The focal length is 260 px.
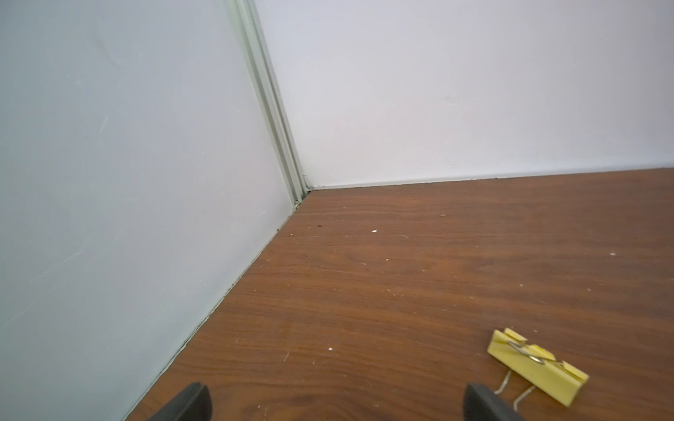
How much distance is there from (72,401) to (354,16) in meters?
0.529

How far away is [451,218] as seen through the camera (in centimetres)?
35.8

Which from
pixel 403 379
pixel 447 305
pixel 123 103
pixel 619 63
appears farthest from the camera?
pixel 619 63

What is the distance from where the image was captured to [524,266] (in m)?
0.266

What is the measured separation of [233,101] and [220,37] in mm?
82

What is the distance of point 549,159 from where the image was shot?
1.323 ft

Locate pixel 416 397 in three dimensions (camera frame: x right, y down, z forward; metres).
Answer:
(0.059, 0.130, 0.184)

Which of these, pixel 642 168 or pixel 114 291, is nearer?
pixel 114 291

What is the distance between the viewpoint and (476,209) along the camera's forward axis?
36.4 cm

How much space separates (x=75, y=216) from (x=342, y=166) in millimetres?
394

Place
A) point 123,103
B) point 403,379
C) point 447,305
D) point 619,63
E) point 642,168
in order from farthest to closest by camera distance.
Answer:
point 642,168 → point 619,63 → point 123,103 → point 447,305 → point 403,379

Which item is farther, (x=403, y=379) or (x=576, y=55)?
(x=576, y=55)

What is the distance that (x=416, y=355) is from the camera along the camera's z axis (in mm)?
212

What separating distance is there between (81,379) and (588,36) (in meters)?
0.638

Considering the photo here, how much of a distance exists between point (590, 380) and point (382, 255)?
0.658 ft

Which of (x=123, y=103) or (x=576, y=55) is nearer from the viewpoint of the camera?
(x=123, y=103)

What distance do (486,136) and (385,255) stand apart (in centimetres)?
25.1

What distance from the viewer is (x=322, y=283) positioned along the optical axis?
308 mm

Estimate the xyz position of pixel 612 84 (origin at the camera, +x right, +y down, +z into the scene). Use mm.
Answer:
(341, -146, 349)

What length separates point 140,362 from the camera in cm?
26.1

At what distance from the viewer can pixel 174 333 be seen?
11.73 inches

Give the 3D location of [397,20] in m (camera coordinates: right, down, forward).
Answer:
(0.085, -0.246, 0.395)

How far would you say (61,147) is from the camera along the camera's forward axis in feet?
0.745
